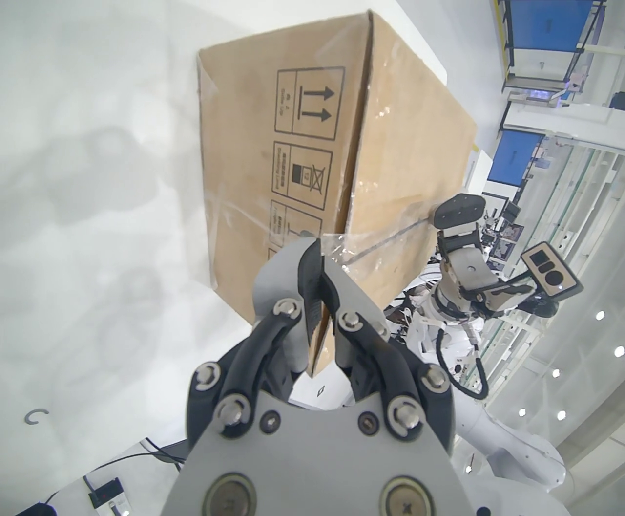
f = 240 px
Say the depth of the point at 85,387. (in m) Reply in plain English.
The point at 85,387 appears at a camera distance of 0.211 metres.
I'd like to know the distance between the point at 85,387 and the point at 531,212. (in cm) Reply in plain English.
Between the point at 85,387 and the point at 531,212, the distance is 720.5 centimetres.
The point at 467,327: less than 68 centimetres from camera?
Yes
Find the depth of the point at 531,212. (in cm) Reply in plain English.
From where the picture was taken, the point at 531,212 is about 513.7 centimetres away.
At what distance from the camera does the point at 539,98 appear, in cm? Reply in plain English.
The estimated depth of the point at 539,98 from the camera is 403.4 centimetres.
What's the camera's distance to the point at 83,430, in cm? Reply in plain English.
The z-distance from the camera to the point at 83,430 is 22.2 centimetres.
